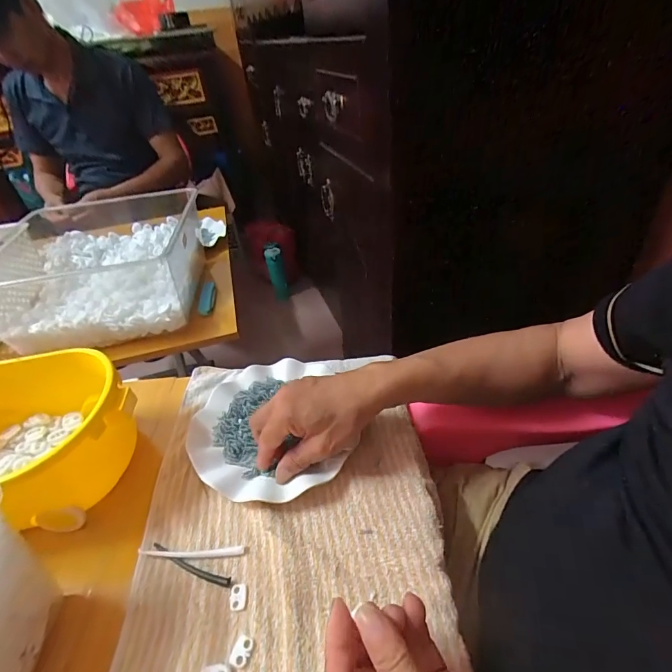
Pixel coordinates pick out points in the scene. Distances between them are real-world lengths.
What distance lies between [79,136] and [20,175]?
0.503 m

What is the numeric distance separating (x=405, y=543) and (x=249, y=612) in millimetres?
138

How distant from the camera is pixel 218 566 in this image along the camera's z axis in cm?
33.3

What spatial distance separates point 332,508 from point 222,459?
128 millimetres

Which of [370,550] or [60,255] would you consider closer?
[370,550]

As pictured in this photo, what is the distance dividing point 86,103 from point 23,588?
50.54 inches

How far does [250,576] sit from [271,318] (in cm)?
142.5

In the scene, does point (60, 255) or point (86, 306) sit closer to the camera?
point (86, 306)

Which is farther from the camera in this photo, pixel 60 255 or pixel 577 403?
pixel 60 255

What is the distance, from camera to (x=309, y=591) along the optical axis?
1.022 ft

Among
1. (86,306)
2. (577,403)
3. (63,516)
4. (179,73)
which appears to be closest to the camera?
(63,516)

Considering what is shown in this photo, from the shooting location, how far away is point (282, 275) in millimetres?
1532

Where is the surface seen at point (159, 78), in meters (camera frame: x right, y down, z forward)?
(-0.633, -0.922, 1.373)

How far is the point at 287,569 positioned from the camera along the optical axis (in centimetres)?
32.1

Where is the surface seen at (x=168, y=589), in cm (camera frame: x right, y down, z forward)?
(-14.2, 21.5, 32.5)

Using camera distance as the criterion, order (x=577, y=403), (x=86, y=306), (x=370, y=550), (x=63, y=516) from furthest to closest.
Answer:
(x=86, y=306)
(x=577, y=403)
(x=63, y=516)
(x=370, y=550)

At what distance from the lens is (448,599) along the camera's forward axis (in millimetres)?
299

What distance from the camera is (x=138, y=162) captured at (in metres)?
1.259

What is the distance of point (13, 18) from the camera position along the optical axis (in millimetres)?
868

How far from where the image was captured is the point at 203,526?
36.2 cm

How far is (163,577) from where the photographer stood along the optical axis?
1.086ft

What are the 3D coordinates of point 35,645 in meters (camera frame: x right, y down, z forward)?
(-0.227, 0.233, 0.289)

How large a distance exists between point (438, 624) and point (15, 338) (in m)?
0.635
